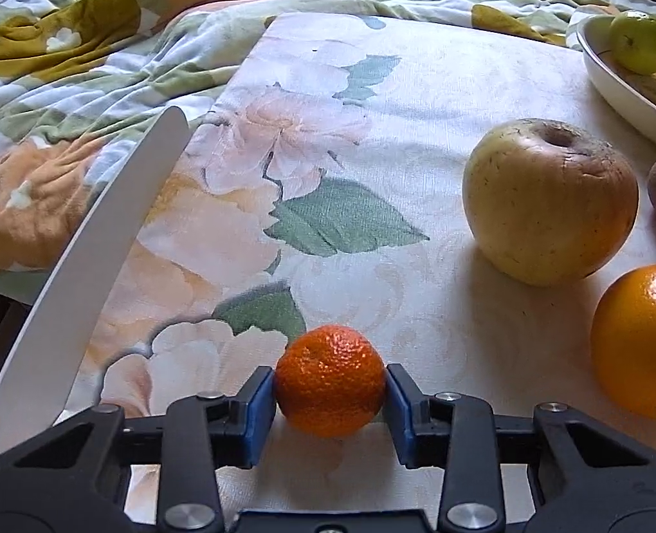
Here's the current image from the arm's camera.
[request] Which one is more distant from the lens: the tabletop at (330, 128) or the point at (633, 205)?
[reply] the tabletop at (330, 128)
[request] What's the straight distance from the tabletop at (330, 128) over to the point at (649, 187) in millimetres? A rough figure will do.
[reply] 176 mm
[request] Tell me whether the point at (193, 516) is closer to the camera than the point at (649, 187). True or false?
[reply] true
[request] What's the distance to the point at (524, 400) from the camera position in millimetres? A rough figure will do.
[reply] 158 mm
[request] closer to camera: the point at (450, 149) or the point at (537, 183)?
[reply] the point at (537, 183)
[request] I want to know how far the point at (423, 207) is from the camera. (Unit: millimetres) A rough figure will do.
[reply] 217 mm
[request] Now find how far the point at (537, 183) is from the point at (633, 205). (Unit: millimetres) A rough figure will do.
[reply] 44 mm
